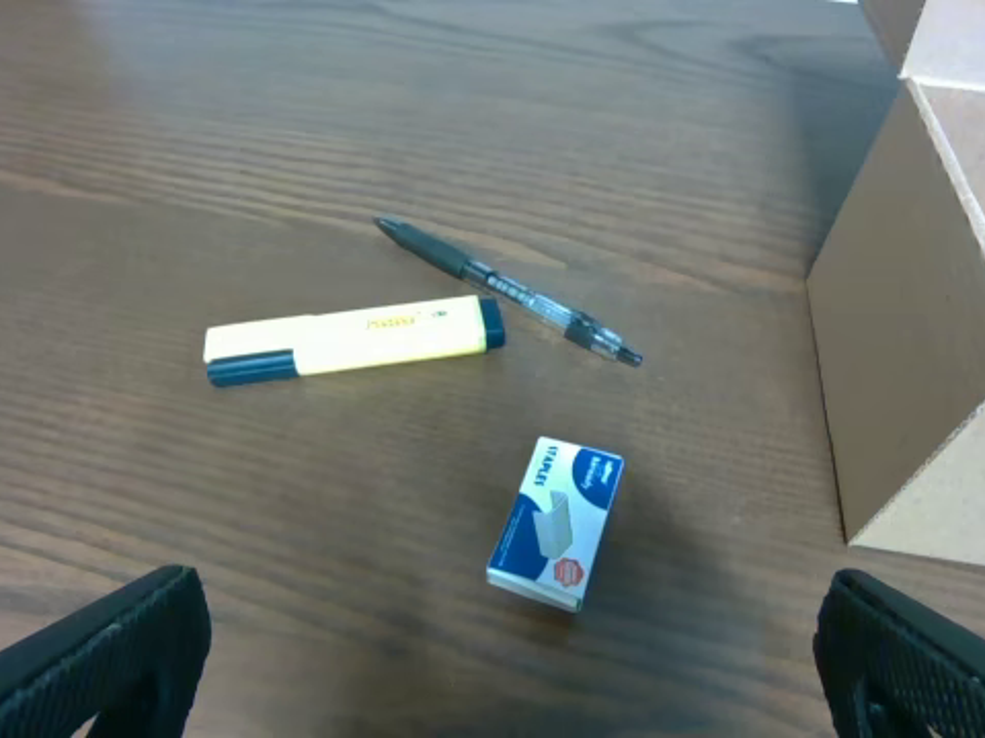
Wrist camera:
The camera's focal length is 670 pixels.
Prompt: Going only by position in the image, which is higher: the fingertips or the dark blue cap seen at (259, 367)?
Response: In the image, the dark blue cap seen at (259, 367) appears higher than the fingertips.

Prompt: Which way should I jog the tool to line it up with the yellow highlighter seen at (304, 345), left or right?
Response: Pretty sure it's left.

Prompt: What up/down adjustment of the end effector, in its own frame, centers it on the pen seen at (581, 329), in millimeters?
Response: The up/down move of the end effector in its own frame that lines it up with the pen seen at (581, 329) is 35 mm down.

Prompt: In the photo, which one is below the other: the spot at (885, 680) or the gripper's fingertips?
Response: In the photo, the spot at (885, 680) is below the gripper's fingertips.

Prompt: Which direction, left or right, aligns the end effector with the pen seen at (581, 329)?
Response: From what I can see, right.

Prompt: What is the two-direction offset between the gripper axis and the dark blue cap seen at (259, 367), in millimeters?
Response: In the gripper's frame, pointing the fingers straight at the dark blue cap seen at (259, 367) calls for a shift of 95 mm to the left and 40 mm down.

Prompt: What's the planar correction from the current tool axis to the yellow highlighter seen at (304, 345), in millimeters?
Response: Go 78 mm to the left and 33 mm down.

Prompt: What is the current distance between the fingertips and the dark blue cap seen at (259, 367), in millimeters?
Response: The gap is 190 mm.

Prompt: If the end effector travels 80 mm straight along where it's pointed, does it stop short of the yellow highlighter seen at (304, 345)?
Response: Yes.

